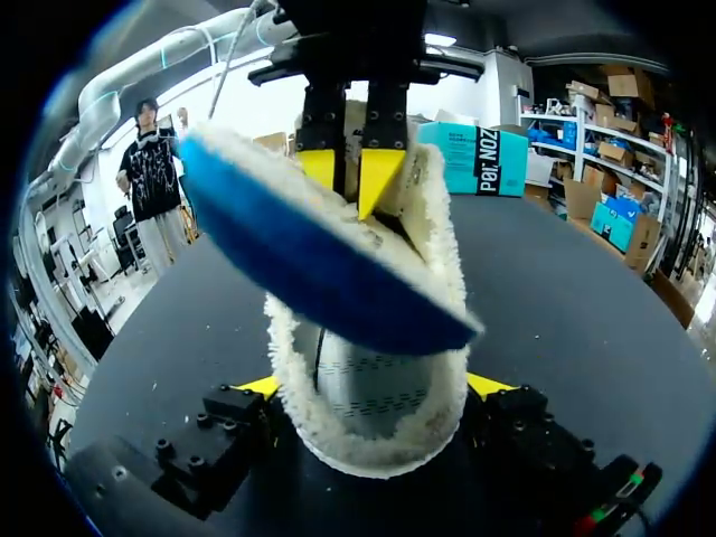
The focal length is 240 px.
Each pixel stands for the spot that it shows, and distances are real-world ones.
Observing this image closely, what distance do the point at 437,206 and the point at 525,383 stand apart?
103mm

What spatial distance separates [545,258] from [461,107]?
366.3cm

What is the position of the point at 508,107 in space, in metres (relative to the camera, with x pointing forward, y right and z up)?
(2.426, 2.132, 2.802)

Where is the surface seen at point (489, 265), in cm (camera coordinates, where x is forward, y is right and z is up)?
(19.9, 10.8, 1.9)

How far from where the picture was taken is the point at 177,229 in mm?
1343

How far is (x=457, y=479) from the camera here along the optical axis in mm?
68

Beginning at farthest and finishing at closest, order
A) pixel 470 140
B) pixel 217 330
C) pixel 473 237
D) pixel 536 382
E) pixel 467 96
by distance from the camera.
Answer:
pixel 467 96, pixel 470 140, pixel 473 237, pixel 217 330, pixel 536 382

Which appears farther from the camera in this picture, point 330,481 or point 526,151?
point 526,151

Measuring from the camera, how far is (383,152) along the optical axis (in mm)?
93

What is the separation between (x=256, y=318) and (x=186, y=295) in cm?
11.6

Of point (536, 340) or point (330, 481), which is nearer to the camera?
point (330, 481)

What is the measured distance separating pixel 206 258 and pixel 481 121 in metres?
3.896

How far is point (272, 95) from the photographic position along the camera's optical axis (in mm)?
2128

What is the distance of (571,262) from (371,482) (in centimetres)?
28.6

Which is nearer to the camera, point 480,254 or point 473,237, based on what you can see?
point 480,254

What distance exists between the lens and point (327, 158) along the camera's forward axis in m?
0.095

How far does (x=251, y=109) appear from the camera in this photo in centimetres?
218.3

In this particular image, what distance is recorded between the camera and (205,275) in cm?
22.1

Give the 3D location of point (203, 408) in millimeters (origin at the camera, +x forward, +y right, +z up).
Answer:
(94, -97, -70)

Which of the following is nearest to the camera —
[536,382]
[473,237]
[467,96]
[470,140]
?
[536,382]

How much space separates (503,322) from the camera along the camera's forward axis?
14.0cm

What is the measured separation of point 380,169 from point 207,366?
0.156 m

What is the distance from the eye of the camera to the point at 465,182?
1.331 ft
